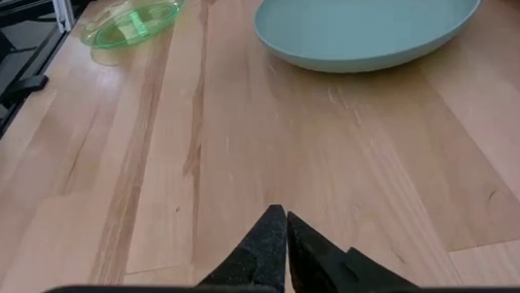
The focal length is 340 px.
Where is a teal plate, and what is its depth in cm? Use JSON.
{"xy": [369, 19], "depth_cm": 32.7}
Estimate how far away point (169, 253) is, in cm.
21.1
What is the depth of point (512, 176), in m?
0.190
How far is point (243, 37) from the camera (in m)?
0.374
